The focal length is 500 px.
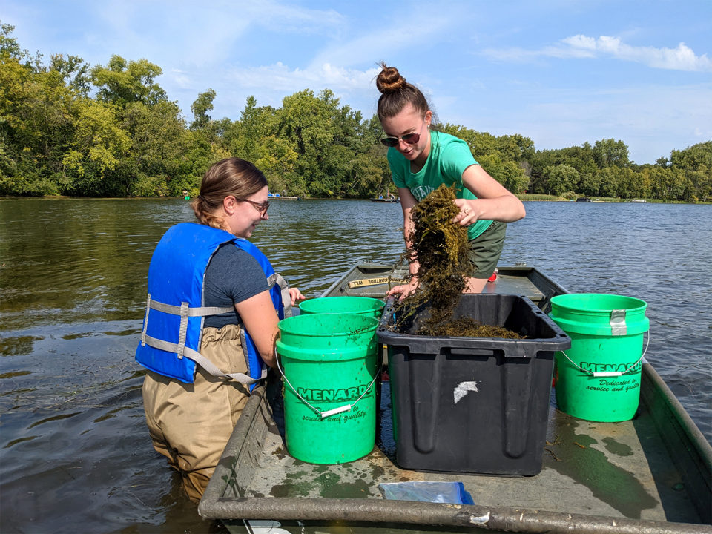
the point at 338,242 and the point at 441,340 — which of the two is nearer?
the point at 441,340

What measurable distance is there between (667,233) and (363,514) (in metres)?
37.4

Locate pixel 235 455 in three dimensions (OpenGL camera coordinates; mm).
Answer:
(-634, -992, -2613)

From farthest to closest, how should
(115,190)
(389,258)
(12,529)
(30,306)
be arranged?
(115,190), (389,258), (30,306), (12,529)

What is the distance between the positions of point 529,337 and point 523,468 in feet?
2.58

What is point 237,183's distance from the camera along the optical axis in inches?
124

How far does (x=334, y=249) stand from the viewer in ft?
66.2

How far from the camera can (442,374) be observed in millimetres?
2623

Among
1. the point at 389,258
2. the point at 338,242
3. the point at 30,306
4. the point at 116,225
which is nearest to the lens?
the point at 30,306

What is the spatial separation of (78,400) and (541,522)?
5.32 m

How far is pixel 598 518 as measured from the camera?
6.76 feet

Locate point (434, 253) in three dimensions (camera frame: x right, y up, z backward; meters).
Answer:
(0.44, 0.08, -2.77)

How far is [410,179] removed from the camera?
3.82 metres

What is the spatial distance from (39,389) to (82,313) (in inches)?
152

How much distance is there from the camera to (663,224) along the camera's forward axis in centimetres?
4209

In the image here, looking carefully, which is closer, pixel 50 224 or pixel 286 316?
pixel 286 316

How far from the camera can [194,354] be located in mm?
2875

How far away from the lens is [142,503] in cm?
379

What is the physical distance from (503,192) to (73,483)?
13.4 ft

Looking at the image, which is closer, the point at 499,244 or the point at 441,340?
the point at 441,340

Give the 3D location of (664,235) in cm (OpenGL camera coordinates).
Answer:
(1950, 199, -3138)

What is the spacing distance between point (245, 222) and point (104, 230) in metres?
24.0

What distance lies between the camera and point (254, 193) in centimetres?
324
